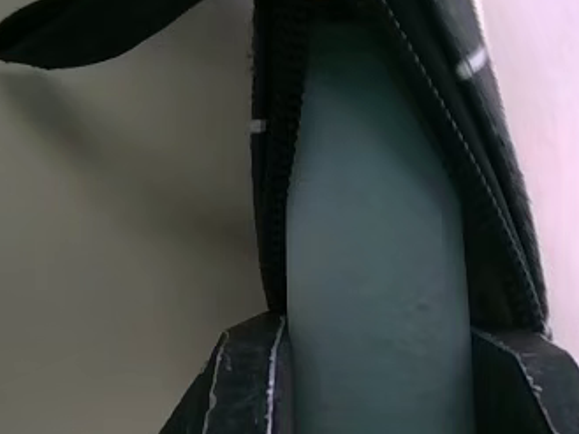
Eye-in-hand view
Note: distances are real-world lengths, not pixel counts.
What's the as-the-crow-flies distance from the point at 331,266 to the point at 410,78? My estimate is 2.4 cm.
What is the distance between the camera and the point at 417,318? About 8.3 cm.
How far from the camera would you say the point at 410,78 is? The camera is 8.3 cm from the point at 410,78.
